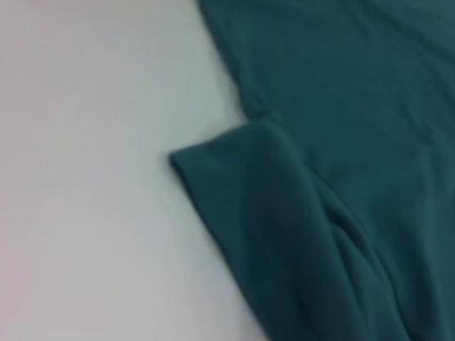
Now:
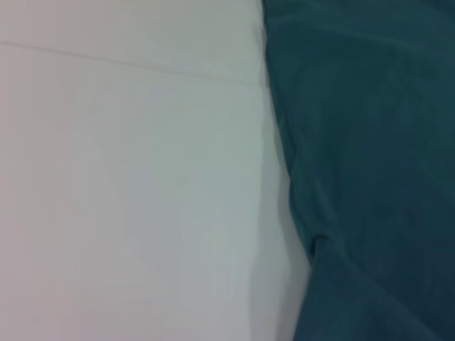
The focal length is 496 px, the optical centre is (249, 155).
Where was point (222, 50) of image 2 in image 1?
[169, 2]
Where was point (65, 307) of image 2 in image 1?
[111, 156]
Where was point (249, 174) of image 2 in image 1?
[211, 82]
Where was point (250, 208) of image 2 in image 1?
[217, 102]
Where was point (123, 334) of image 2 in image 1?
[156, 170]
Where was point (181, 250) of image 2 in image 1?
[179, 126]
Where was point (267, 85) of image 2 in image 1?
[208, 26]
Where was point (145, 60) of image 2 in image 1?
[114, 7]
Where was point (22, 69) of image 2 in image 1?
[22, 10]
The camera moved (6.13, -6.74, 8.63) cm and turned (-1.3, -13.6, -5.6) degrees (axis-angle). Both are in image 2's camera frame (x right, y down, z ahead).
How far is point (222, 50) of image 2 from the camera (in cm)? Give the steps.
In image 1: (169, 2)
Lens distortion: small
Without the rotation = (169, 2) rotated by (1.3, 13.6, 5.6) degrees = (303, -11)
Parallax in x = 303 − 222 = 81 px
Pixels from centre = 303 − 249 = 54 px
Depth = (focal length × move right − pixels from centre × move ahead) / parallax = (496 × 6.13 − 54 × 8.63) / 81 = (3040.48 − 466.02) / 81 = 2574.46 / 81 = 31.8 cm
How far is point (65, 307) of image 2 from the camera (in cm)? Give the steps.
In image 1: (111, 156)
Lens distortion: small
Without the rotation = (111, 156) rotated by (1.3, 13.6, 5.6) degrees = (233, 138)
Parallax in y = 138 − 307 = -169 px
Pixels from centre = 138 − 155 = -17 px
Depth = (focal length × move down − pixels from centre × move ahead) / parallax = (496 × (-6.74) − (-17) × 8.63) / (-169) = (-3343.04 − (-146.71)) / (-169) = -3196.33 / (-169) = 18.9 cm
